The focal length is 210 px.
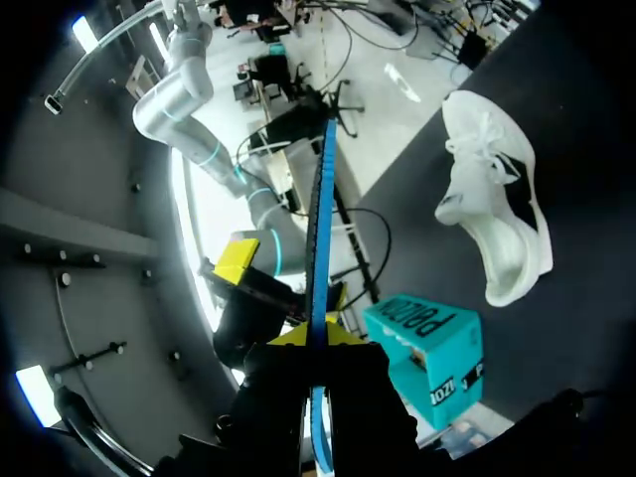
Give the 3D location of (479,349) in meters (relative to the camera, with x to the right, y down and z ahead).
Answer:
(0.360, 0.236, 0.322)

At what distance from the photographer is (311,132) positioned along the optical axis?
5.970 feet

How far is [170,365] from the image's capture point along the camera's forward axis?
2.031 metres

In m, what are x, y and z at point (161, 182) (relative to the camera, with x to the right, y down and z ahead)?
(-2.587, -1.013, 2.641)

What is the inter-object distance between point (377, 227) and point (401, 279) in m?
0.205

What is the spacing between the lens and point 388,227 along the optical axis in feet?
2.117

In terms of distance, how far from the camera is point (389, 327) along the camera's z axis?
48.4cm

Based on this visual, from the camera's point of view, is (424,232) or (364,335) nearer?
(424,232)

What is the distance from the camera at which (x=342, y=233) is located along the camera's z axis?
323.3 centimetres

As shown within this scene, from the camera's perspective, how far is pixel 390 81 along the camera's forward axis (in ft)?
3.895

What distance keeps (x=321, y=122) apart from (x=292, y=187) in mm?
1127

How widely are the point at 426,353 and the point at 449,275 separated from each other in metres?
0.195

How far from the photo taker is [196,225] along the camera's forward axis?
119.97 inches

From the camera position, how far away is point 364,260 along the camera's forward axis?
320.5 cm

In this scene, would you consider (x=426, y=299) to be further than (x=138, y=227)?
No

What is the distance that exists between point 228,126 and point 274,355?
426.7 cm

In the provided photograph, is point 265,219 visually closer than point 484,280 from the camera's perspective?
No

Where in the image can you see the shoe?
(497,220)
